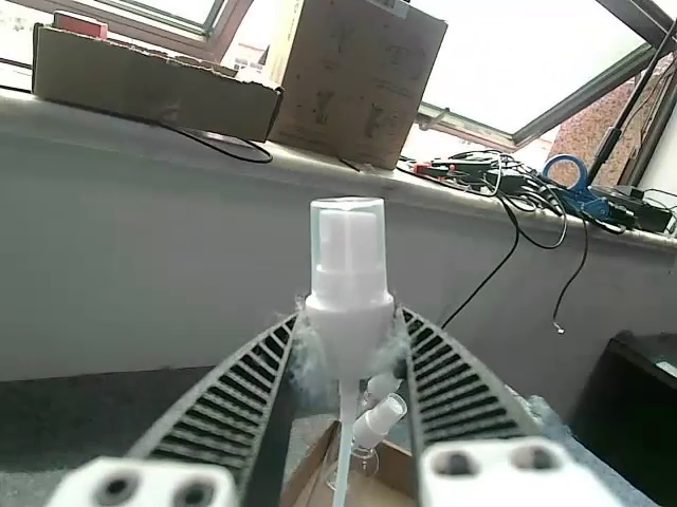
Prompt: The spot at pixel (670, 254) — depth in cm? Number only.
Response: 98.8

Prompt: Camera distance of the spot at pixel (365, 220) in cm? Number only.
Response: 10.3

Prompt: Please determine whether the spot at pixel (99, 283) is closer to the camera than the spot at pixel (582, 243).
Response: Yes.

